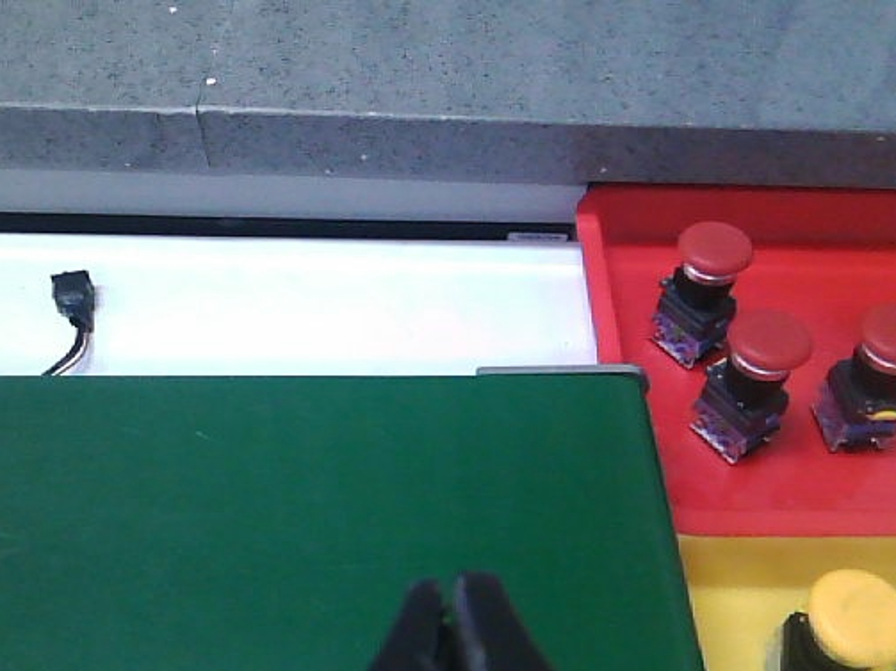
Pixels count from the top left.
the red button seen at [770, 342] width across - 3.6 cm
the red-capped button seen at [715, 250] distance to camera - 44.3 cm
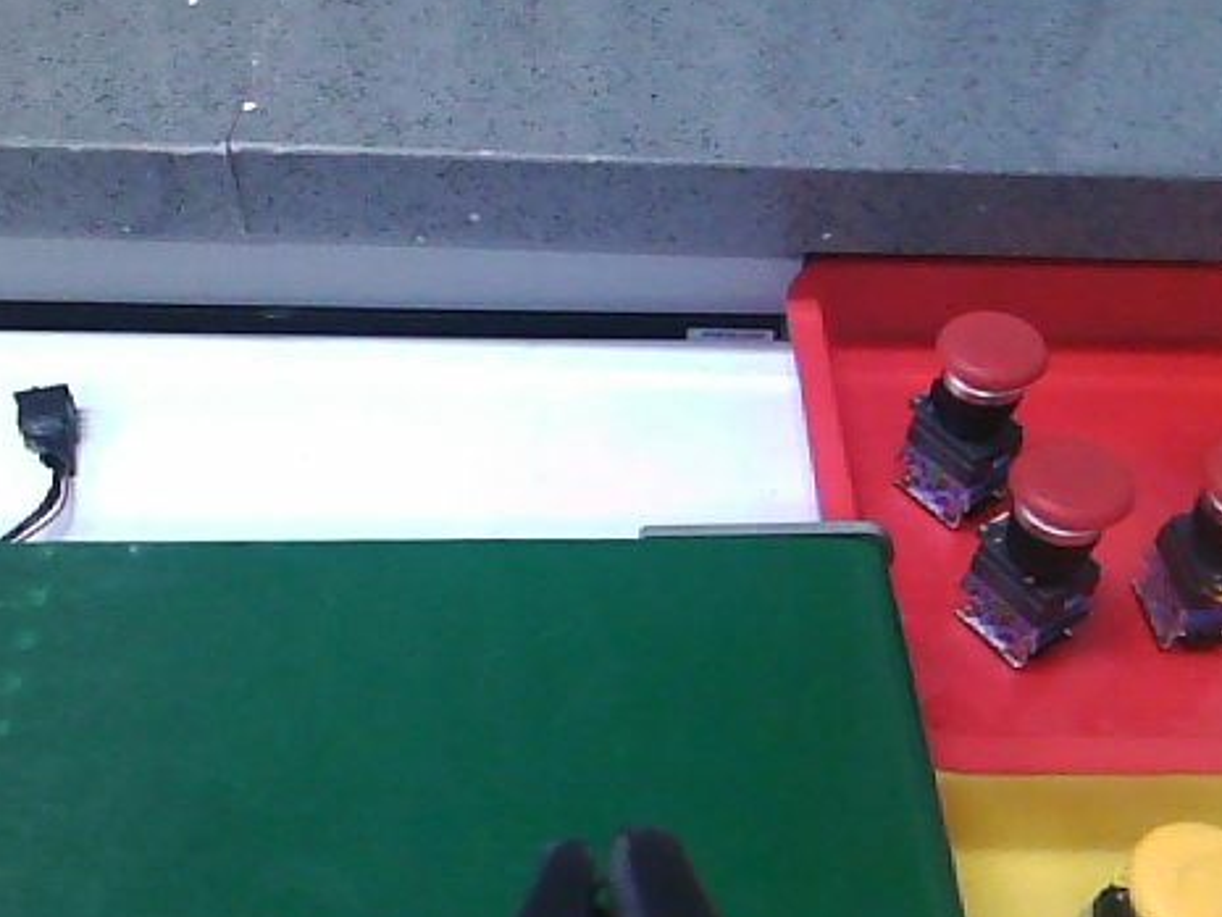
the red tray distance to camera - 55.6 cm
